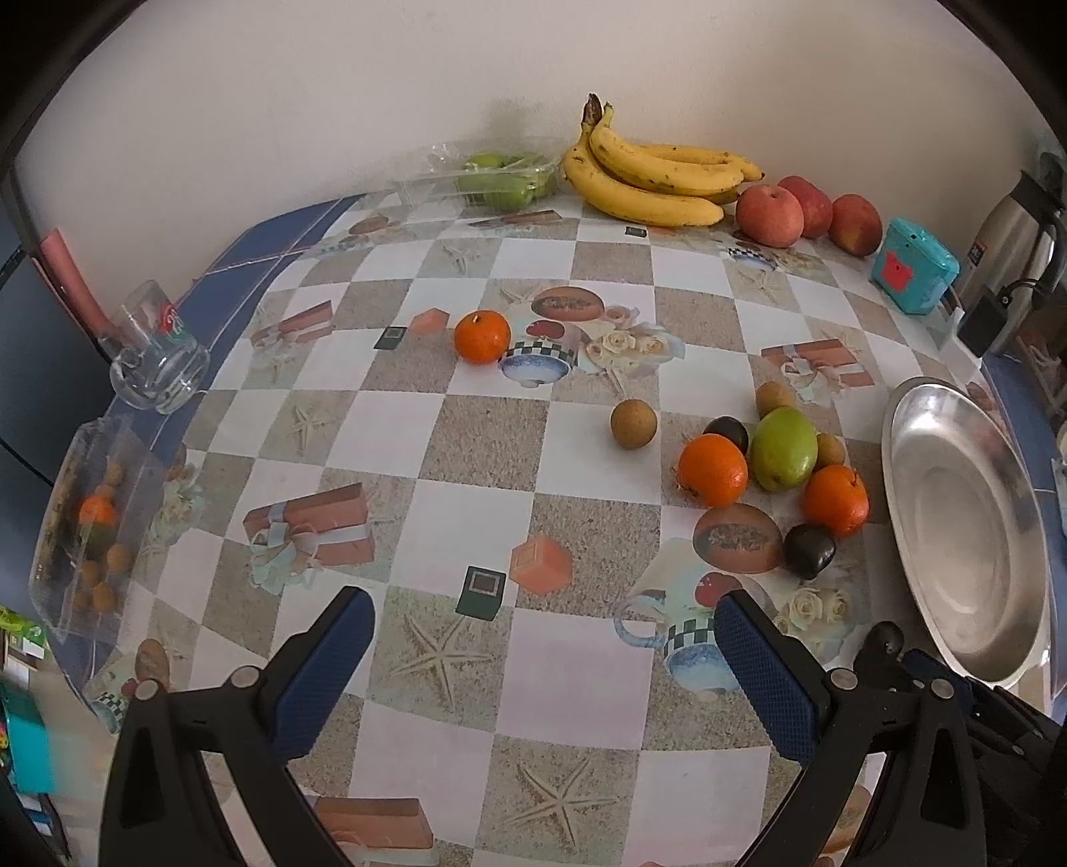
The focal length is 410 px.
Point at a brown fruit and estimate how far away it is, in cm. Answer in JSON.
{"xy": [635, 423], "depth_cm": 21.0}
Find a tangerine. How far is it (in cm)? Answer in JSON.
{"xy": [483, 332], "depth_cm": 24.1}
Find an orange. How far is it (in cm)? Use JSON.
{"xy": [713, 471], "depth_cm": 18.3}
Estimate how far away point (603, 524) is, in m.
0.205
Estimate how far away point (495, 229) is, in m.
0.347
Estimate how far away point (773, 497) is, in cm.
20.5
